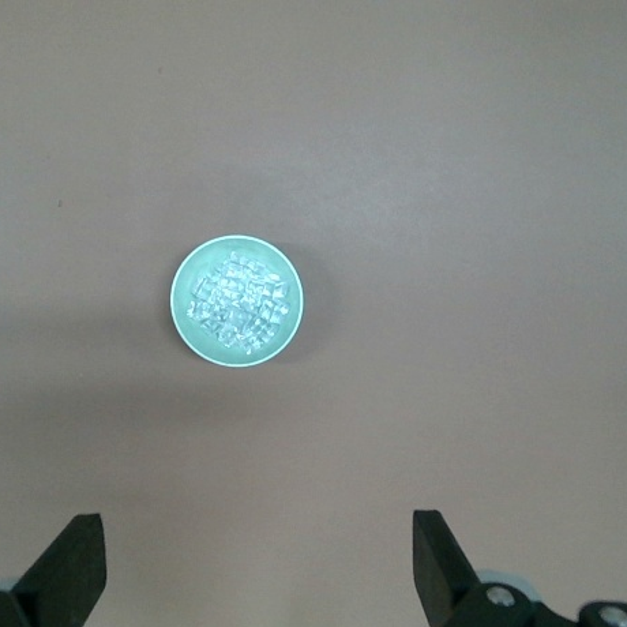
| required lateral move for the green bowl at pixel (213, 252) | left |
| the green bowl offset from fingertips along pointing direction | 0.403 metres |
